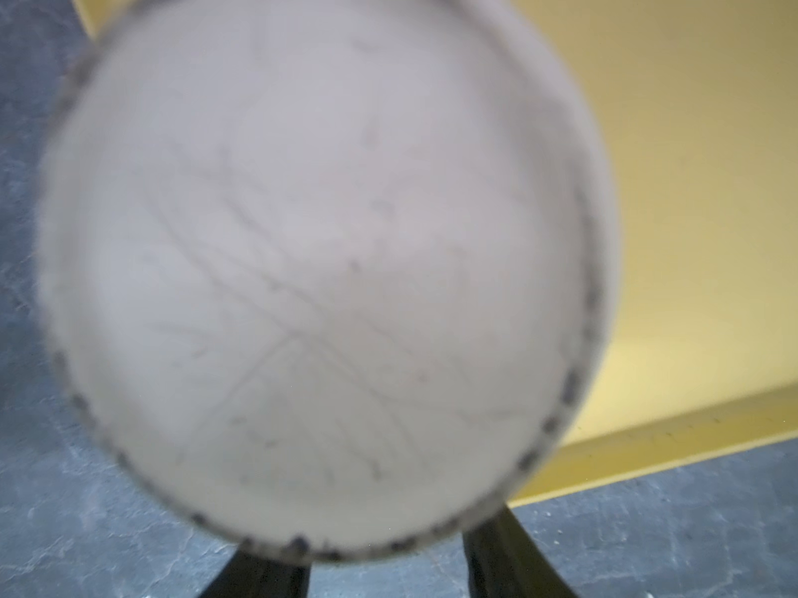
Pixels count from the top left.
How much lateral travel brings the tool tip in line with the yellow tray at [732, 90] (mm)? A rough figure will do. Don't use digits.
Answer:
One hundred seventeen millimetres right
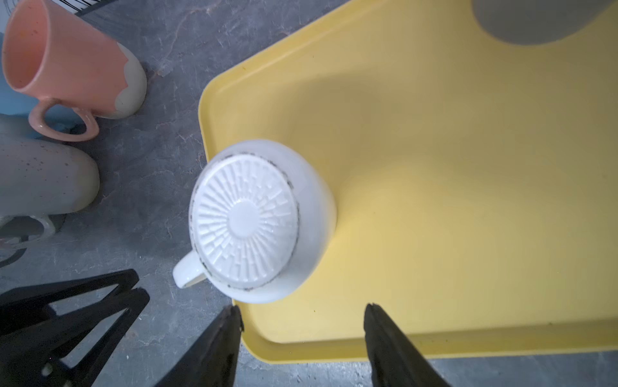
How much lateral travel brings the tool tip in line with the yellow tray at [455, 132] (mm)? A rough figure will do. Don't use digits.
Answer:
One hundred nineteen millimetres right
